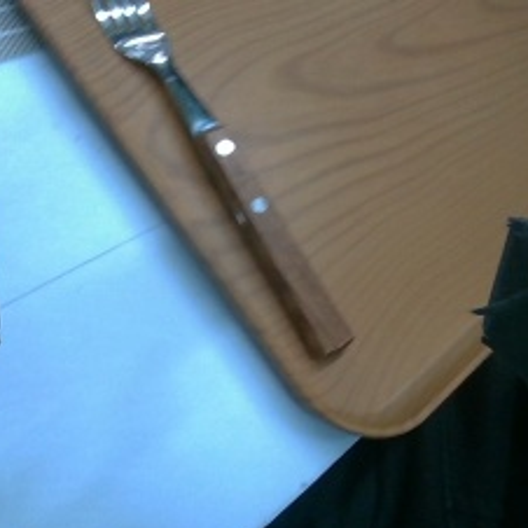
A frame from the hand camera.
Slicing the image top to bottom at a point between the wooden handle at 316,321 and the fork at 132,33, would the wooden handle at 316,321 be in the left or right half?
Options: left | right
right
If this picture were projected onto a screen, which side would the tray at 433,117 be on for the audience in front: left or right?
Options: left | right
right
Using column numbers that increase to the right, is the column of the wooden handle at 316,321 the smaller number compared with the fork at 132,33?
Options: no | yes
no
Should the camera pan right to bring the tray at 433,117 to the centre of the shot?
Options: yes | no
yes
